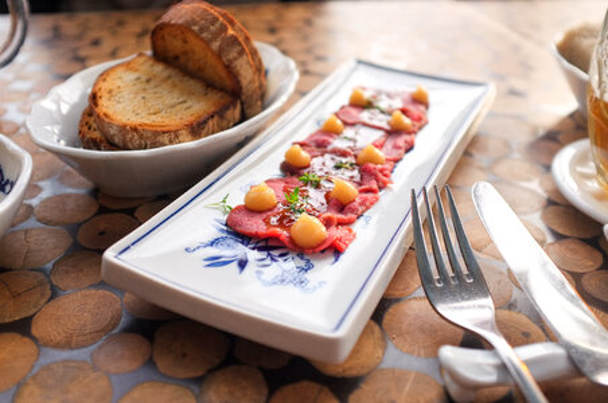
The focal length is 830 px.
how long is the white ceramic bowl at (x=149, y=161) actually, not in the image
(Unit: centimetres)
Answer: 18.9
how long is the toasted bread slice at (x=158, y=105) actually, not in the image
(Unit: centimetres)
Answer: 12.3
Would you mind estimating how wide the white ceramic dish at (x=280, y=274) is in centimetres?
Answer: 13.9
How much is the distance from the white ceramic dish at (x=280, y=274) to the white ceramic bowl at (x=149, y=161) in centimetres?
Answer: 14.5
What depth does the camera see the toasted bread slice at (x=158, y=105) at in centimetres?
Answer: 67.8
